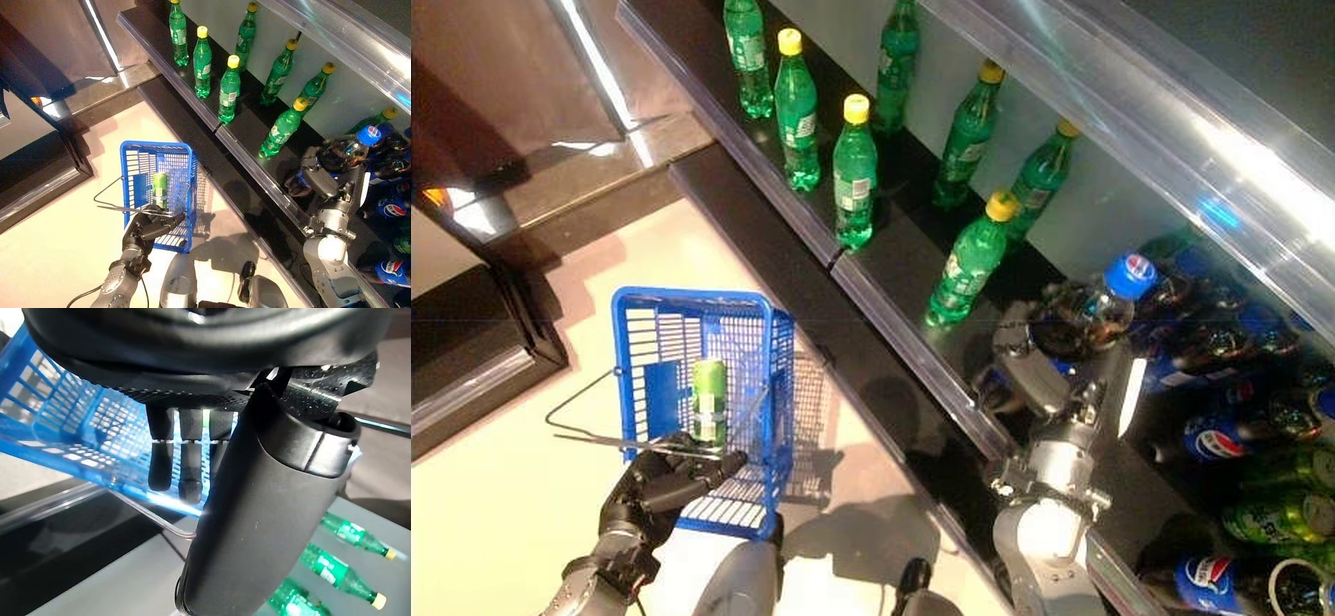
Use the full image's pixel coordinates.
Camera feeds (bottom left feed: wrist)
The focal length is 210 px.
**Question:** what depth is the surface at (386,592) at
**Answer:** About 66.0cm

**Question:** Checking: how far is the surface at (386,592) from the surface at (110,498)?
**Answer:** About 90.6cm

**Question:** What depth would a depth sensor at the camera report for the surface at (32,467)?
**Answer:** About 54.3cm

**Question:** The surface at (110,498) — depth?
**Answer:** About 61.4cm

